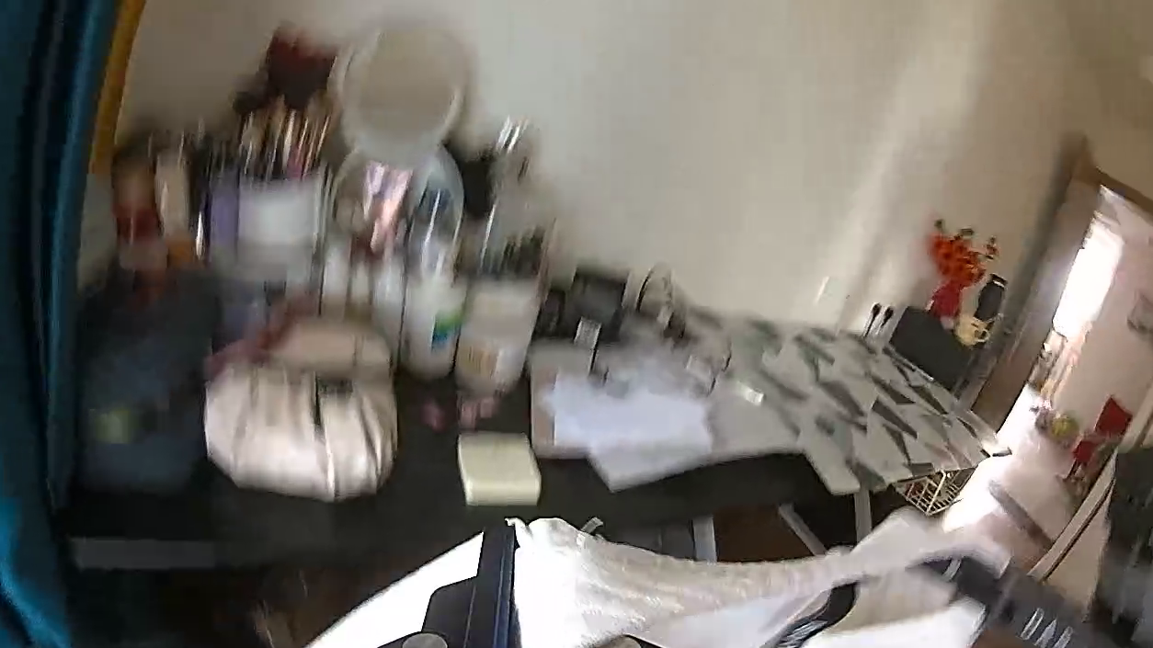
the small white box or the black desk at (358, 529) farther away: The small white box.
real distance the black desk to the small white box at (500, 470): 16.4cm.
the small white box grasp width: 8.4cm.
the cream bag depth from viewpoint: 46.2cm.
